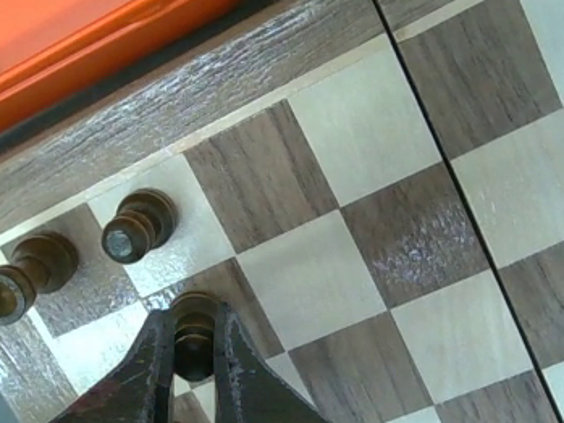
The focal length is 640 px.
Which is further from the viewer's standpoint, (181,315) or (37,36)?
(37,36)

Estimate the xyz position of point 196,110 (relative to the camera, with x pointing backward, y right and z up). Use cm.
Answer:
(-15.9, -2.2, 2.5)

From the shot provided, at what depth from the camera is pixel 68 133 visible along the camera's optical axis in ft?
0.531

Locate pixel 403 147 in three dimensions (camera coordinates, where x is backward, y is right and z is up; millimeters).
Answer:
(-159, 29, 15)

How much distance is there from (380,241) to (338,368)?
0.124 ft

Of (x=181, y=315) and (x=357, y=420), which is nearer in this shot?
(x=181, y=315)

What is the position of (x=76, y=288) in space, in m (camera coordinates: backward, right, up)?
(-0.172, -0.058, -0.021)

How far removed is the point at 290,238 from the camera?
16.6 centimetres

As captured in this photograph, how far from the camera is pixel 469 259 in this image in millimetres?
165

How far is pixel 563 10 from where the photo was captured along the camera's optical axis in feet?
0.498

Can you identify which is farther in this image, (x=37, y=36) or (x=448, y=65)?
(x=37, y=36)

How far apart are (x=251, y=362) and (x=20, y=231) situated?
0.094 m

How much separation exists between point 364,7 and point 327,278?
0.221ft

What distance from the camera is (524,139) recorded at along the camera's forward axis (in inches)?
6.23

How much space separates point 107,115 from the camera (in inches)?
6.31

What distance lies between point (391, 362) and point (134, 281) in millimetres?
73

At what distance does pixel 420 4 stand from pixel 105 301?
11.1 centimetres

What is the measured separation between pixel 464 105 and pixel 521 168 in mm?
21

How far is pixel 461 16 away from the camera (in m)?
0.152

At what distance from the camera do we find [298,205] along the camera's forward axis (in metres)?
0.164

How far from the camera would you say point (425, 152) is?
160 mm
